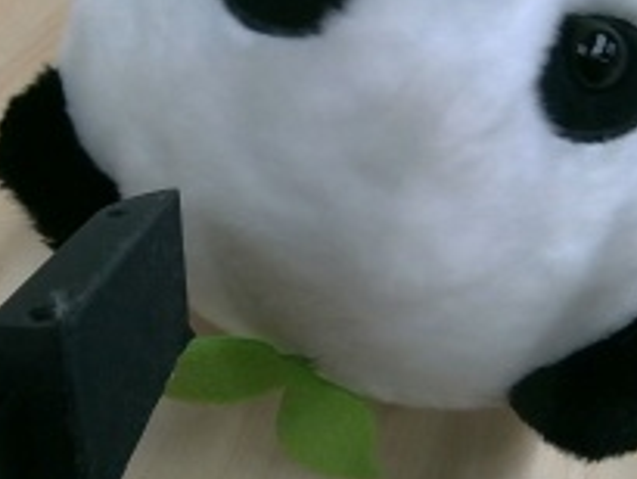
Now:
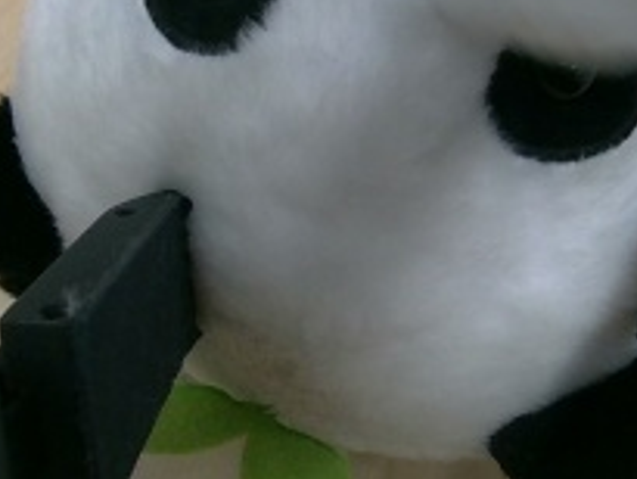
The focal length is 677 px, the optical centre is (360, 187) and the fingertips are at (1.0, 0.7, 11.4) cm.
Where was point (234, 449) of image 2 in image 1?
[273, 398]
